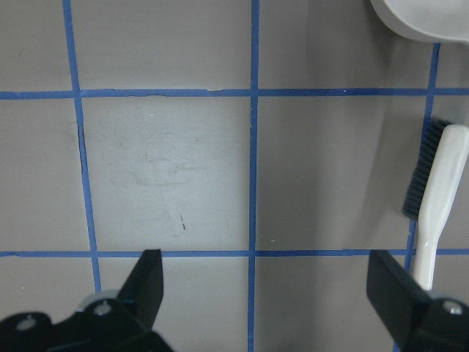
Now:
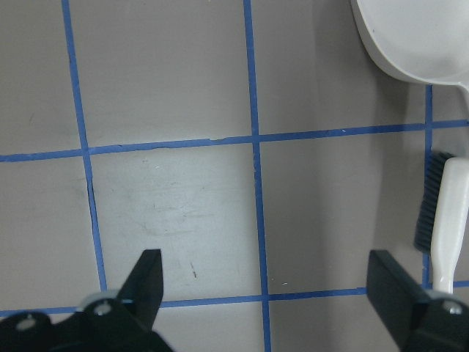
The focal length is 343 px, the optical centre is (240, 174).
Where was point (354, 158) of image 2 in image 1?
[352, 119]
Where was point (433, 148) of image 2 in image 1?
[433, 115]
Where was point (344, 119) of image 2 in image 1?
[345, 79]
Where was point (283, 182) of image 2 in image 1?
[278, 139]
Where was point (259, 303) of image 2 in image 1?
[246, 258]
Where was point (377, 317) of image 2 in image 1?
[360, 279]
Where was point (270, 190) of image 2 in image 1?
[265, 146]
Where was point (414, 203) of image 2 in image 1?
[407, 169]
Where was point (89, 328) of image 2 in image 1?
on the gripper
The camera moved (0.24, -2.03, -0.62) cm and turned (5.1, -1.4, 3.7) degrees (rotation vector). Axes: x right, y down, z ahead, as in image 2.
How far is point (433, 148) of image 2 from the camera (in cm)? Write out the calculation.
Match in image 1: (433, 115)
Lens distortion: small
Without the rotation = (433, 115) rotated by (-5.1, 1.4, -3.7) degrees = (438, 133)
Parallax in y = 133 − 148 = -15 px
Pixels from centre = 133 − 174 = -41 px
Depth = (focal length × move down − pixels from centre × move ahead) / parallax = (343 × (-2.03) − (-41) × (-0.62)) / (-15) = (-696.29 − 25.42) / (-15) = -721.71 / (-15) = 48.1 cm
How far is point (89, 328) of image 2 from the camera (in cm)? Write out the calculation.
Match in image 1: it moves with the camera, so can't triangulate
Estimated depth ≈ 9.1 cm
